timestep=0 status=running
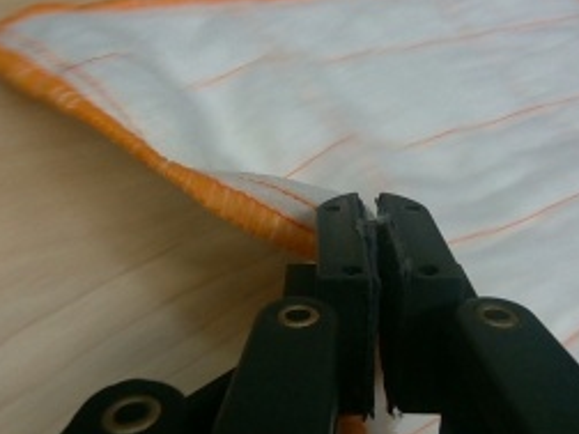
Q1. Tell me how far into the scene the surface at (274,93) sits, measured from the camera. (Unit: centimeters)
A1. 18.0 cm.

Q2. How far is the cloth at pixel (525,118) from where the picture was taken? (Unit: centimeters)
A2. 19.7 cm.

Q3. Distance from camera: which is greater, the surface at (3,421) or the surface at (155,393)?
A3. The surface at (3,421).

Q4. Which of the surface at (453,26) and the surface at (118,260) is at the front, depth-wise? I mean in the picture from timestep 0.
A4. The surface at (118,260).

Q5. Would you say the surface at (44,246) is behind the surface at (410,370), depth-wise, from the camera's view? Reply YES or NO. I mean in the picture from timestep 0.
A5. YES.

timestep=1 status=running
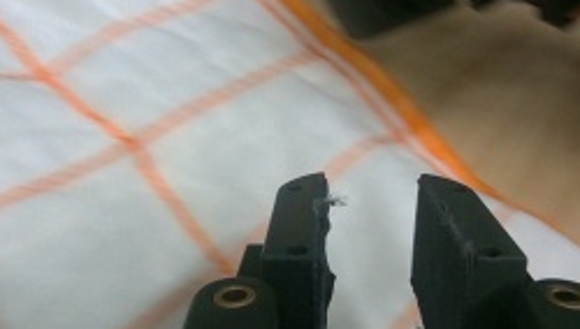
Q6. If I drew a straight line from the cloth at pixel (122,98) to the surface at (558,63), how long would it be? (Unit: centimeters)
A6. 19.1 cm.

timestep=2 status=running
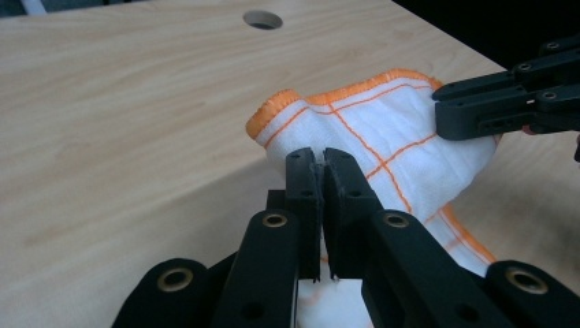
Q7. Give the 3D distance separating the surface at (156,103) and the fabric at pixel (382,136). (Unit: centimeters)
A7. 19.7 cm.

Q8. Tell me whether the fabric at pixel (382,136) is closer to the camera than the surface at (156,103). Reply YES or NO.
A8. YES.

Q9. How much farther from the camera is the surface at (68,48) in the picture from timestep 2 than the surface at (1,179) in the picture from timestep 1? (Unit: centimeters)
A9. 15.2 cm.

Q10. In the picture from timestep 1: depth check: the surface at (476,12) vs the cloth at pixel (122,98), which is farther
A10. The surface at (476,12).

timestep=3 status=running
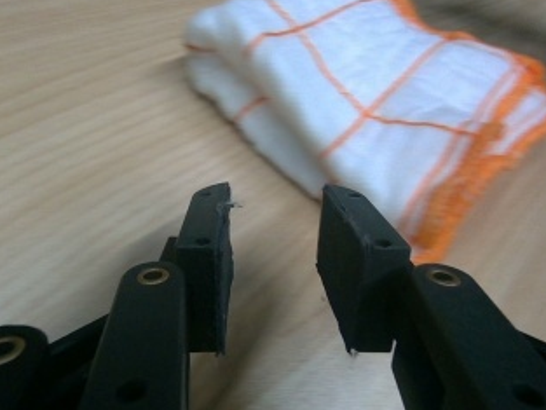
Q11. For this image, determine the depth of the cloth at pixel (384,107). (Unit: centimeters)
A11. 15.5 cm.

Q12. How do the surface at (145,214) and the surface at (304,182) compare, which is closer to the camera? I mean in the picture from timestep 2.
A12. The surface at (304,182).

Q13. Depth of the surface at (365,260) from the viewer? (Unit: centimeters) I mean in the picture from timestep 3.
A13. 7.5 cm.

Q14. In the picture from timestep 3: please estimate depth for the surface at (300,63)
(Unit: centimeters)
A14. 15.3 cm.

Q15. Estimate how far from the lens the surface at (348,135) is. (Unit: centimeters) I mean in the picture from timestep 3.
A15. 14.1 cm.

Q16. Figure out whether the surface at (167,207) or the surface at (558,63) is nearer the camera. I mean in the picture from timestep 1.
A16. The surface at (167,207).

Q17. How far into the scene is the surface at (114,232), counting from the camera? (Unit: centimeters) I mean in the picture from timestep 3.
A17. 11.5 cm.

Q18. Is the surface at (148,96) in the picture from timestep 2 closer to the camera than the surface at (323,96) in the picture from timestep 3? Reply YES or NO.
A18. NO.

